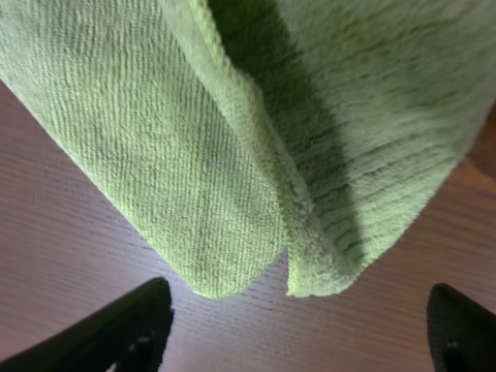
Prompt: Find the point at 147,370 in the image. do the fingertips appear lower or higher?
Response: Higher.

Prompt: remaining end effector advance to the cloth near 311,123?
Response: About 52 mm.

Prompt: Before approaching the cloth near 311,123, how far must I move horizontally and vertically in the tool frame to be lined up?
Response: Right 5 mm, up 40 mm.

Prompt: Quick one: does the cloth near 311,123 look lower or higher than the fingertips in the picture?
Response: Higher.

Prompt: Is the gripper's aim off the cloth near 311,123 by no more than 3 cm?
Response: nope

